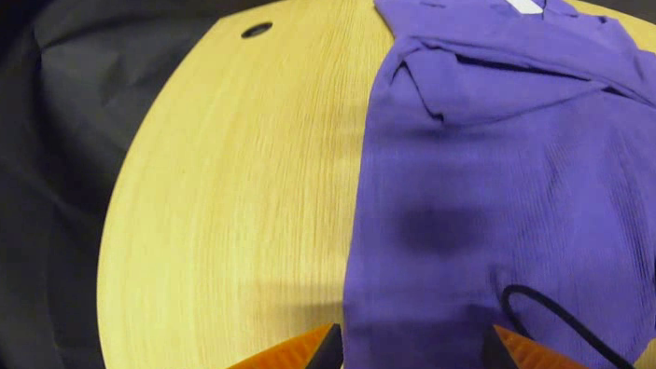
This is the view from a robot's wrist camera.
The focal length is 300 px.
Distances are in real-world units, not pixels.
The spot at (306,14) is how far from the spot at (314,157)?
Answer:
37.2 cm
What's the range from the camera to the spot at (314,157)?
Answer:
27.5 cm
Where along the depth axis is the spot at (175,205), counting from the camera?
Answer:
29.9 cm
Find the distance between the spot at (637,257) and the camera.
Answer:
12.7 cm
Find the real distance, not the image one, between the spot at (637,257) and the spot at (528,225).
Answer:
10.5 cm
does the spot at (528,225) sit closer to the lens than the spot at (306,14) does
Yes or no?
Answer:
yes
